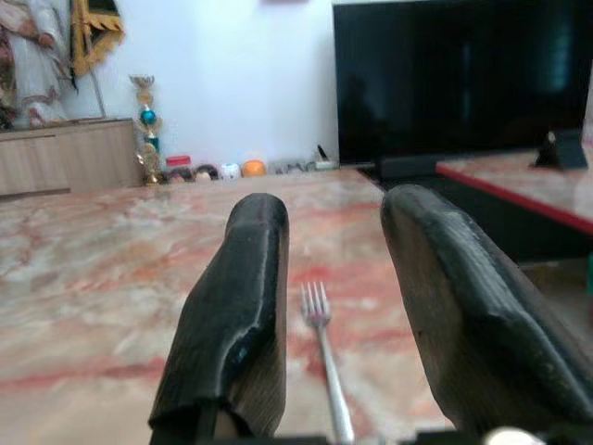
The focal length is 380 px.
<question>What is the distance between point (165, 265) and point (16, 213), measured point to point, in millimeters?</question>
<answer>~552 mm</answer>
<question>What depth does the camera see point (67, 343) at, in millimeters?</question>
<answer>~303 mm</answer>
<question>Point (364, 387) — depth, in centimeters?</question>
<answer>~22.9 cm</answer>
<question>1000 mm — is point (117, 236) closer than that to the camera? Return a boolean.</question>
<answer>true</answer>
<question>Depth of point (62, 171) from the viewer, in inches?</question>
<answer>~43.1 in</answer>
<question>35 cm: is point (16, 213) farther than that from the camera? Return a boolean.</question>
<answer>true</answer>
